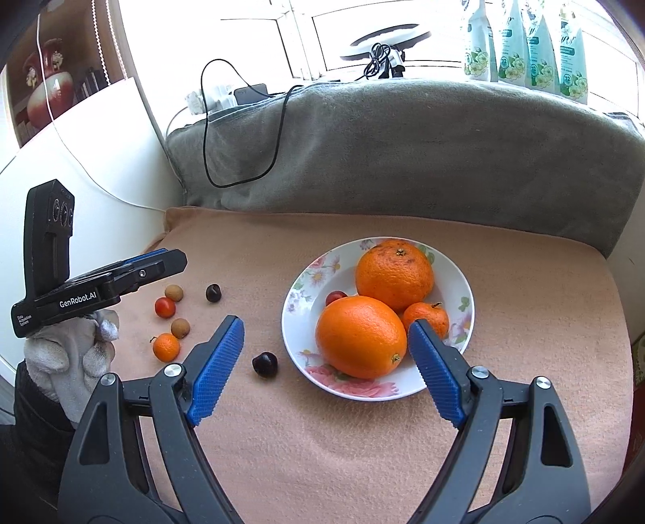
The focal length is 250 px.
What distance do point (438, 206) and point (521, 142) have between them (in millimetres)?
137

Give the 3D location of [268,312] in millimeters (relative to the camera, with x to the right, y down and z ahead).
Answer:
(-65, 68, 282)

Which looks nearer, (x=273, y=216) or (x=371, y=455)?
(x=371, y=455)

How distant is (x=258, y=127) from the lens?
12.22 inches

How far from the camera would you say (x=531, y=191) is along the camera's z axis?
20.9 centimetres

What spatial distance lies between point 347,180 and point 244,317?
8.31 inches

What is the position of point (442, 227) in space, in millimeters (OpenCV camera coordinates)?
(152, -35, 294)

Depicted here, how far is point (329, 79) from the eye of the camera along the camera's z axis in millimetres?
853

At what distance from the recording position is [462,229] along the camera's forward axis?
0.283 metres

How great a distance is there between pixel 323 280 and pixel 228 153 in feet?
0.851

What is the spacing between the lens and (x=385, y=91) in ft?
0.717

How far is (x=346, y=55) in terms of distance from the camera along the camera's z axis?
0.425 m

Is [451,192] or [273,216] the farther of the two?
[273,216]

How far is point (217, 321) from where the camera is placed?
0.288 metres

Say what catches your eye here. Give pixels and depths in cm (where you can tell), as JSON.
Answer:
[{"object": "dark cherry", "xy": [264, 364], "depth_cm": 21.4}, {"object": "white wall", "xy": [100, 169]}, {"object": "black cable", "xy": [242, 181]}, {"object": "grey blanket-covered backrest", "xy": [403, 153], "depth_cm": 25.3}, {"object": "floral plate", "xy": [298, 298], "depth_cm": 25.5}, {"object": "red tomato", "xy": [165, 307], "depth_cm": 30.4}]

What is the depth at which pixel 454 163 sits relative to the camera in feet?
0.778

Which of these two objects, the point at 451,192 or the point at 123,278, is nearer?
the point at 123,278

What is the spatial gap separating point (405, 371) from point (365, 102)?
10.51 inches
